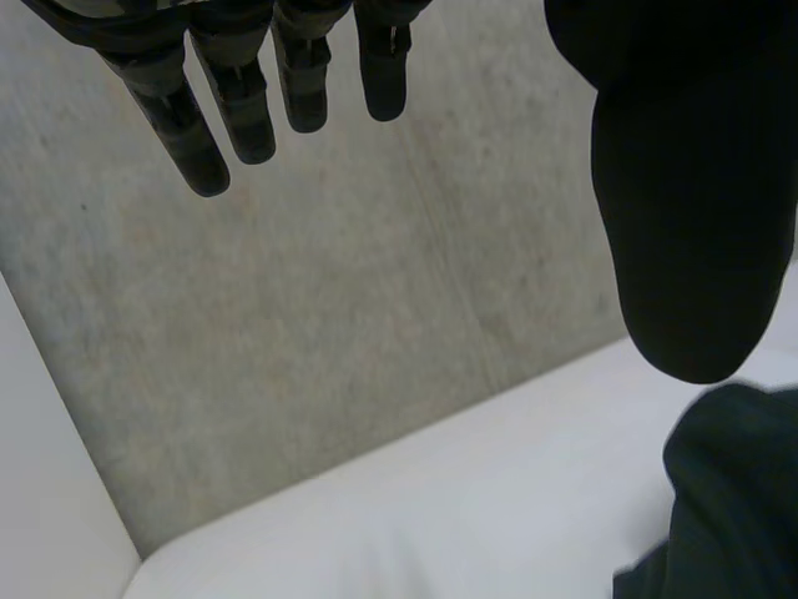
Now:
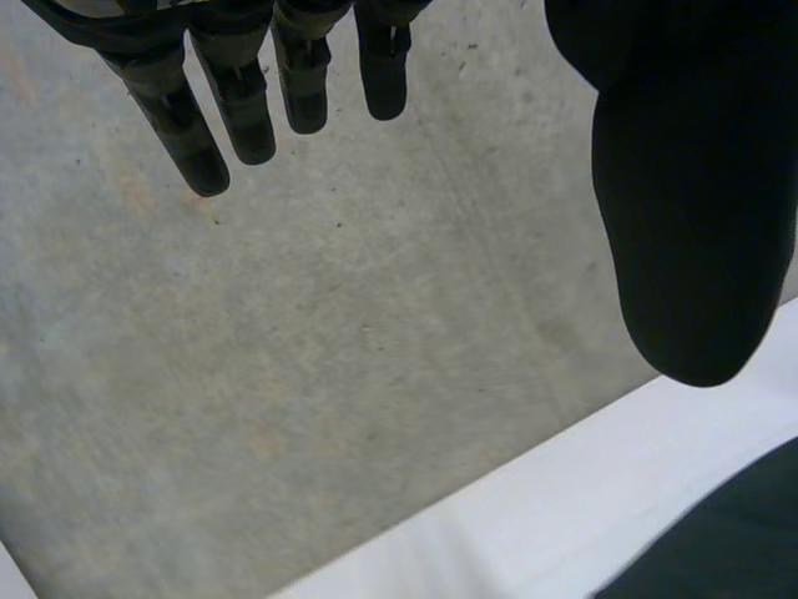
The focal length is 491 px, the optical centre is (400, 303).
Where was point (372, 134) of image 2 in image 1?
[371, 168]
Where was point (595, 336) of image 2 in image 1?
[521, 331]
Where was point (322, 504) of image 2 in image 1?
[310, 435]
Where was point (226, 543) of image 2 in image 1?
[237, 456]
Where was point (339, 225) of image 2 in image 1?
[342, 233]
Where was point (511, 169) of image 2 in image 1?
[470, 203]
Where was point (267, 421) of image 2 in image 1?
[276, 369]
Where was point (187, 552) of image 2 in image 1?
[209, 460]
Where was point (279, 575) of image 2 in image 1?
[274, 484]
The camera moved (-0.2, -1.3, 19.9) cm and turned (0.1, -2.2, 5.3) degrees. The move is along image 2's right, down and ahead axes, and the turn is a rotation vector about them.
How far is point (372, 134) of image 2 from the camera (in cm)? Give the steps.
In image 1: (371, 168)
Lens distortion: small
Without the rotation = (371, 168) rotated by (-0.1, 2.2, -5.3) degrees = (378, 172)
Parallax in y = 172 - 134 = 38 px
Pixels from centre = 172 - 303 = -131 px
Depth = (focal length · move down - pixels from centre · move ahead) / parallax = (491 · (-1.3) - (-131) · 19.9) / 38 = (-638.3 - (-2606.9)) / 38 = 1968.6 / 38 = 51.8 cm
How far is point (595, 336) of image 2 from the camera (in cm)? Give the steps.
In image 1: (521, 331)
Lens distortion: small
Without the rotation = (521, 331) rotated by (-0.1, 2.2, -5.3) degrees = (543, 320)
Parallax in x = 543 - 595 = -52 px
Pixels from centre = 543 - 400 = 143 px
Depth = (focal length · move right - pixels from centre · move ahead) / parallax = (491 · (-0.2) - 143 · 19.9) / (-52) = (-98.2 - 2845.7) / (-52) = -2943.9 / (-52) = 56.6 cm
